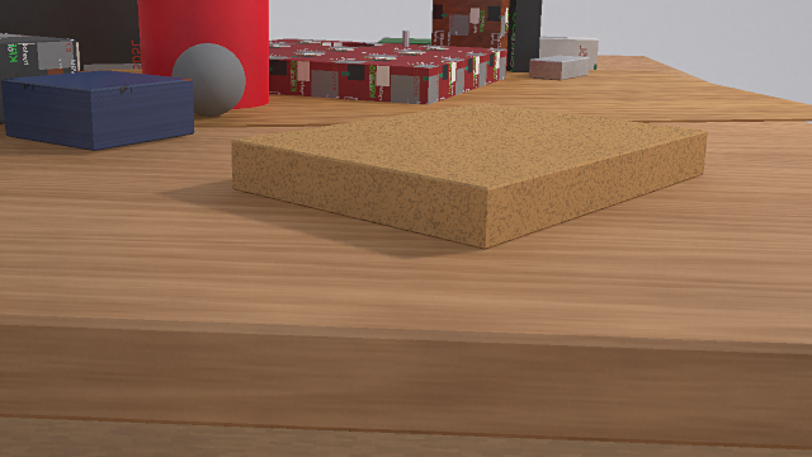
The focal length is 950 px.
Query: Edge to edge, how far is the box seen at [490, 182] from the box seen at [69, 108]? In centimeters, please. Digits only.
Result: 10.4
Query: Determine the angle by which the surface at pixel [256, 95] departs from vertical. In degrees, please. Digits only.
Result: 1
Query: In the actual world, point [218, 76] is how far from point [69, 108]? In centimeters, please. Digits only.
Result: 10.9
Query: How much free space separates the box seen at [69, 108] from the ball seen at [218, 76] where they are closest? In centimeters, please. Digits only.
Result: 3.2
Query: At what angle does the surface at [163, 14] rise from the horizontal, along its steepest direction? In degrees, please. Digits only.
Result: 90
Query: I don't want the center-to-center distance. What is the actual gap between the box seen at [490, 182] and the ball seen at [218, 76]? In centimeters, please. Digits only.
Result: 13.8
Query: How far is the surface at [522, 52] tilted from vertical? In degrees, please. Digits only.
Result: 0
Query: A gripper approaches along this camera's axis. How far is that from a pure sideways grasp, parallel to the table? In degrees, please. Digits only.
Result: 15
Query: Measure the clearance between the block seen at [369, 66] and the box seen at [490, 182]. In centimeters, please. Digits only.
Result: 13.6
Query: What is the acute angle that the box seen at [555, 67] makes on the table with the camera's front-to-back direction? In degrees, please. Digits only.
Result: 32
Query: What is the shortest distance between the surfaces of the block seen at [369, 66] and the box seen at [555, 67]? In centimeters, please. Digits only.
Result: 2.1
